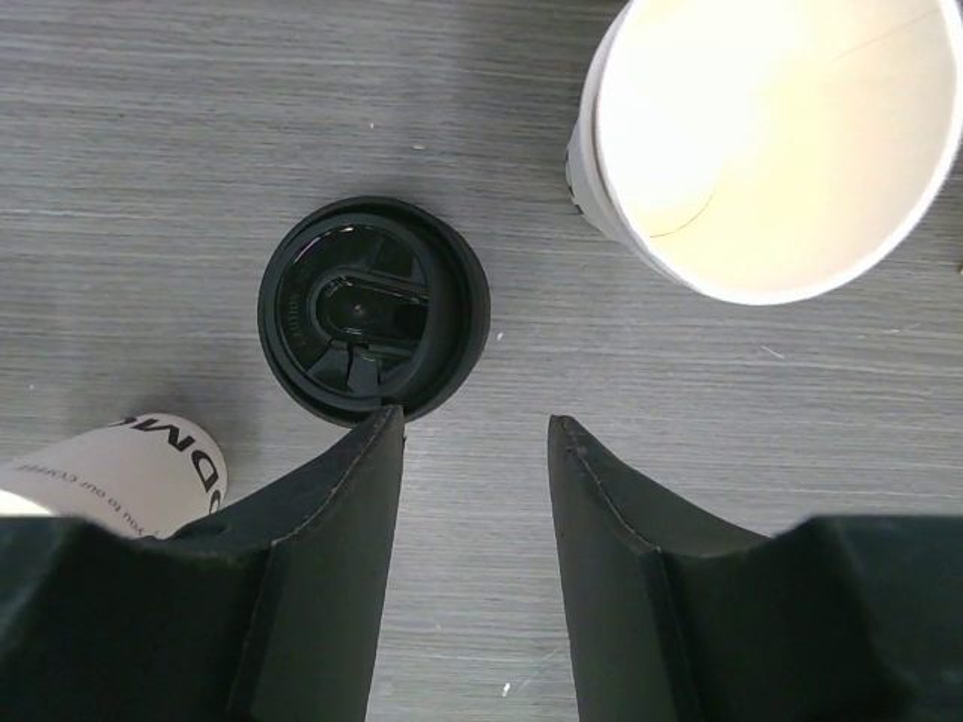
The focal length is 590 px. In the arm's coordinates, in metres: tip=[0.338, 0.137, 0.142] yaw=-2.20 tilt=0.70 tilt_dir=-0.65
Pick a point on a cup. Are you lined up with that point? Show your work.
Cup: at (145, 474)
Spot straight below the gripper: (473, 367)
Offset right in the image: about -0.120 m
Offset up in the image: about -0.035 m
Image right, in the arm's axes = (cos(yaw), sin(yaw)) = (cos(-2.20), sin(-2.20)) = (-0.589, -0.808)
Image up, in the arm's axes = (-sin(yaw), cos(yaw)) = (0.808, -0.589)
Move = offset right * image right + offset up * image up = -0.120 * (-0.589, -0.808) + (-0.035) * (0.808, -0.589) = (0.042, 0.118) m
Goal = tip + move = (0.338, 0.137) + (0.042, 0.118) = (0.380, 0.255) m
Length of the move = sqrt(0.042^2 + 0.118^2) = 0.125 m
Lined up (within 0.02 m)? 0.125 >= 0.02, so no
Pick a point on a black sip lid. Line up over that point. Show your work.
Black sip lid: at (372, 304)
Spot straight below the gripper: (473, 367)
Offset right in the image: about -0.037 m
Offset up in the image: about 0.026 m
Image right, in the arm's axes = (cos(yaw), sin(yaw)) = (cos(-2.20), sin(-2.20)) = (-0.589, -0.808)
Image up, in the arm's axes = (-sin(yaw), cos(yaw)) = (0.808, -0.589)
Move = offset right * image right + offset up * image up = -0.037 * (-0.589, -0.808) + 0.026 * (0.808, -0.589) = (0.043, 0.015) m
Goal = tip + move = (0.338, 0.137) + (0.043, 0.015) = (0.381, 0.152) m
Length of the move = sqrt(0.043^2 + 0.015^2) = 0.046 m
Already lined up (within 0.02 m)? 0.046 >= 0.02, so no
